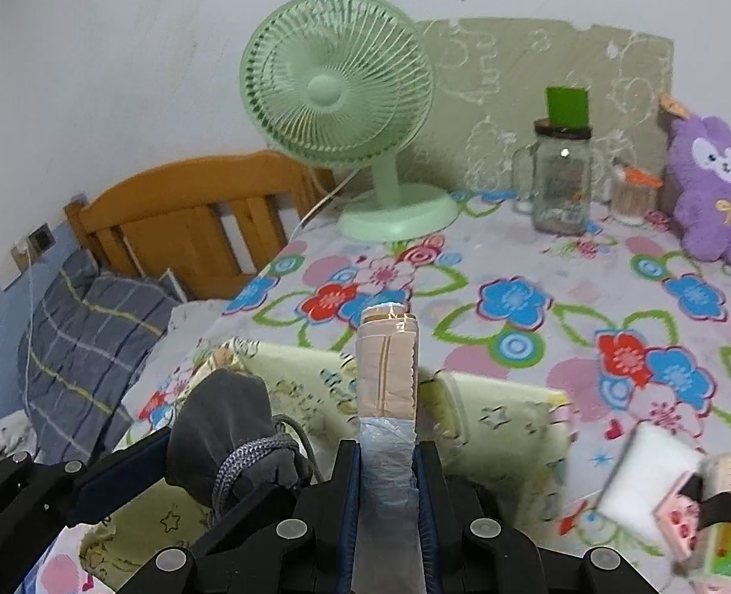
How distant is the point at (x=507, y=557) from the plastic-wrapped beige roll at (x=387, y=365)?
6.4 centimetres

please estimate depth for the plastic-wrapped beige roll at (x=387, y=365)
11.2 centimetres

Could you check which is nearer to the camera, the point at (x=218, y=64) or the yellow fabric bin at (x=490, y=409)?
the yellow fabric bin at (x=490, y=409)

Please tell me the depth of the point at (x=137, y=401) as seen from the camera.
49.0 centimetres

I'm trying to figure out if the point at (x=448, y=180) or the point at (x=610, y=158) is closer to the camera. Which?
the point at (x=610, y=158)

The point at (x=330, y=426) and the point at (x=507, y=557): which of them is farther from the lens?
the point at (x=330, y=426)

